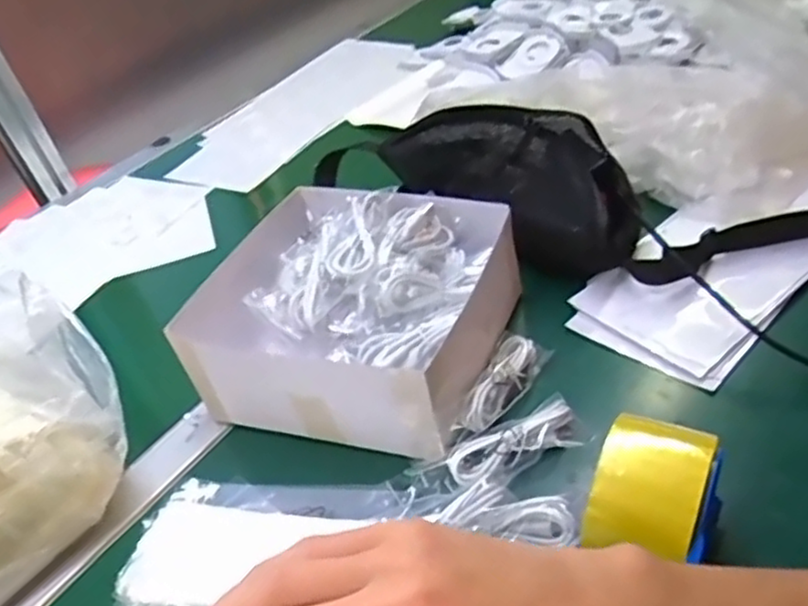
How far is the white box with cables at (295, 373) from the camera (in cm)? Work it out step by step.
Edge pixels: (167, 323), (509, 323)
Physical size ≈ 27.3 cm
Size in the image = 509 - 167 = 342 px
Focal length ≈ 700 px
Depth = focal length × physical size / size in the image = 700 × 27.3 / 342 = 55.9 cm
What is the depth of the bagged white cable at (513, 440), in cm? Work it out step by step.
Edge pixels: (451, 477), (574, 415)
Physical size ≈ 9.8 cm
Size in the image = √((574 - 451)² + (477 - 415)²) = 138 px
Depth = focal length × physical size / size in the image = 700 × 9.8 / 138 = 49.7 cm
